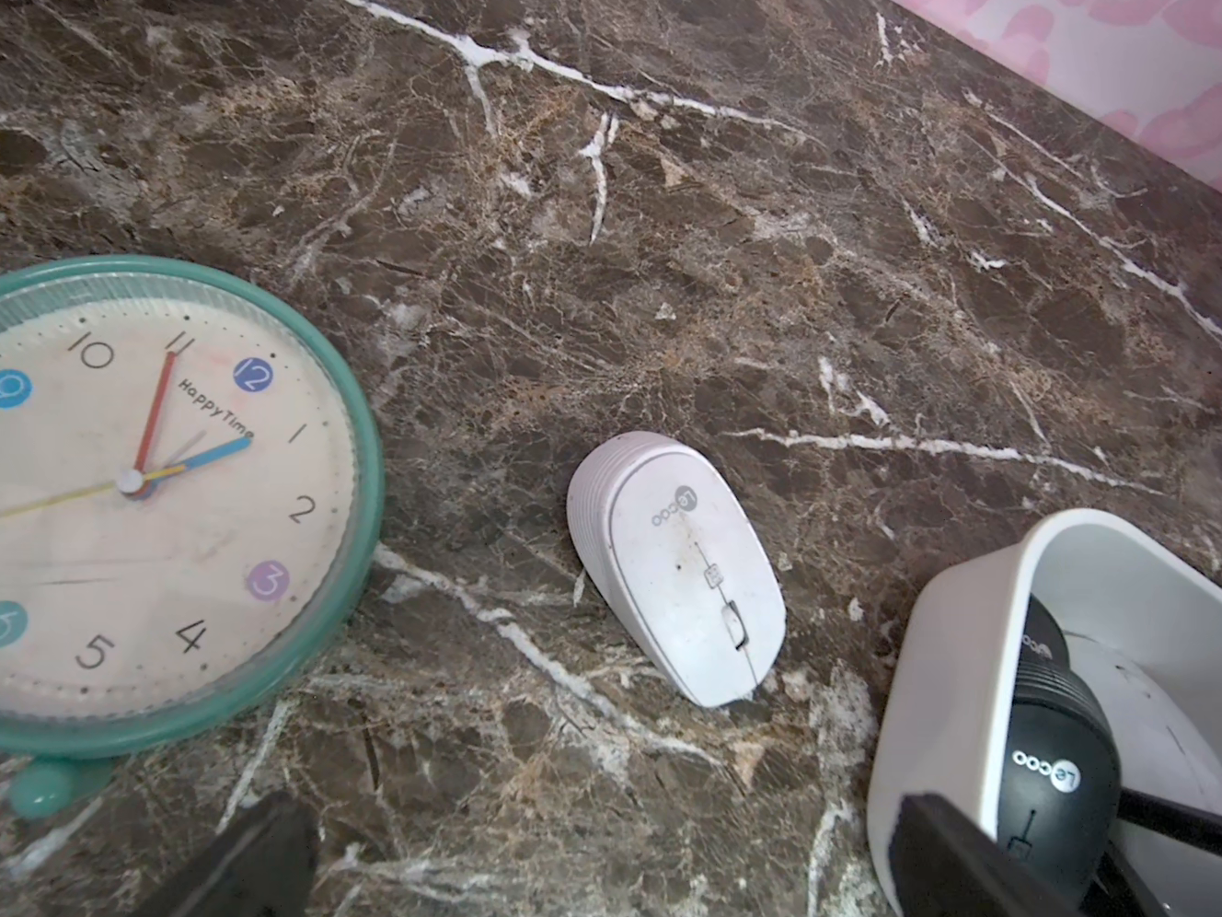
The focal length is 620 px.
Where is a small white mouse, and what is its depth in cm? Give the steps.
Location: (668, 547)
Opposite edges: (602, 446), (759, 683)
Span in the image = √((759 − 602)² + (683 − 446)²) = 284 px
True span ≈ 9.8 cm
Distance from the camera = focal length × true span ÷ span in the image = 620 × 9.8 ÷ 284 = 21.4 cm
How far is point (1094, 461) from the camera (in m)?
0.339
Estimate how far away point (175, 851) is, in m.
0.170
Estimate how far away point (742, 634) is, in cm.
22.1
